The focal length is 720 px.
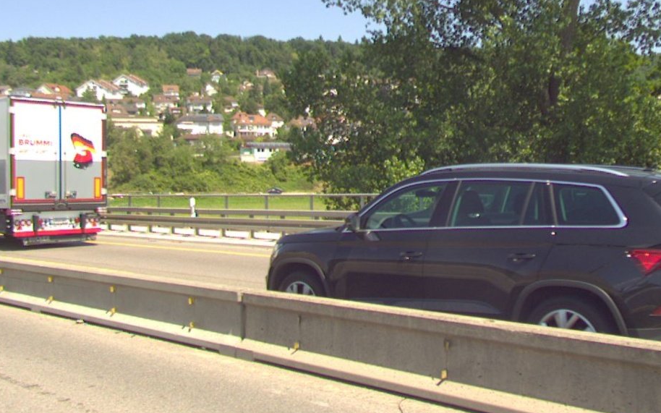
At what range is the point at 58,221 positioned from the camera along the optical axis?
19.5 m

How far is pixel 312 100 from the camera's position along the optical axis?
1168 inches

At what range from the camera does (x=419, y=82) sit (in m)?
31.4

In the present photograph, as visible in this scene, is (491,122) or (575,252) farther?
(491,122)

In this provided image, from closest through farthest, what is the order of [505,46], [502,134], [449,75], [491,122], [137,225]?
[137,225]
[505,46]
[491,122]
[449,75]
[502,134]

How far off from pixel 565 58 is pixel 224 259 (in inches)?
656

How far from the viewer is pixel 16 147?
18219 millimetres

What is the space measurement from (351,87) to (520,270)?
25323mm

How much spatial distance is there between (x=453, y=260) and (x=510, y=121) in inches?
901

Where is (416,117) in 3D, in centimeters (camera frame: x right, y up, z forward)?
(358, 356, 2947)

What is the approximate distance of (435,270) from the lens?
5512 millimetres

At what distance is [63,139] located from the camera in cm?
1948

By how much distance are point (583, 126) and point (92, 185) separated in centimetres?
1691

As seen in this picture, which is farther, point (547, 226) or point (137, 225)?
point (137, 225)

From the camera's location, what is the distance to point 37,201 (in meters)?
19.0

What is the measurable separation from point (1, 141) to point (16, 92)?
143 centimetres

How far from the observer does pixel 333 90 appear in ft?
96.0

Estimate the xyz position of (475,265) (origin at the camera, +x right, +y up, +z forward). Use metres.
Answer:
(1.12, -0.44, 5.48)

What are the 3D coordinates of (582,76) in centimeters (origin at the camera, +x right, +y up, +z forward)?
(910, 456, 2532)

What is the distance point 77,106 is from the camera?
19.8 meters

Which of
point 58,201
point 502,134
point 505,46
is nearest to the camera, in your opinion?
point 58,201

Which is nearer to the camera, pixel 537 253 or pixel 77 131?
pixel 537 253

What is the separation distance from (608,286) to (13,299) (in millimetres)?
7848
